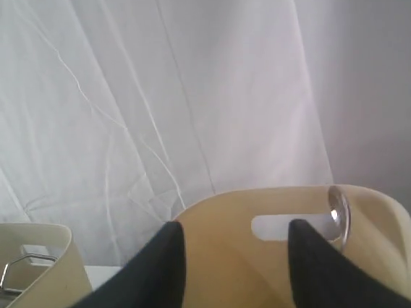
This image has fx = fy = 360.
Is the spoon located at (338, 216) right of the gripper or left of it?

I'd say right.

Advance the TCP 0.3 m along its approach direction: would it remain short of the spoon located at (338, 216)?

Nope

